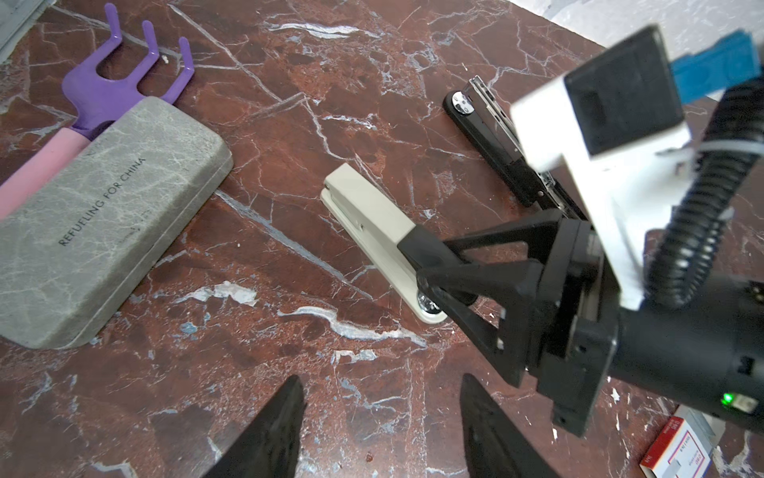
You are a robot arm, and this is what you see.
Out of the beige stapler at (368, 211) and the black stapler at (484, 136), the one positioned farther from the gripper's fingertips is the black stapler.
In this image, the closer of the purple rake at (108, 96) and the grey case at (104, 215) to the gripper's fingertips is the grey case.
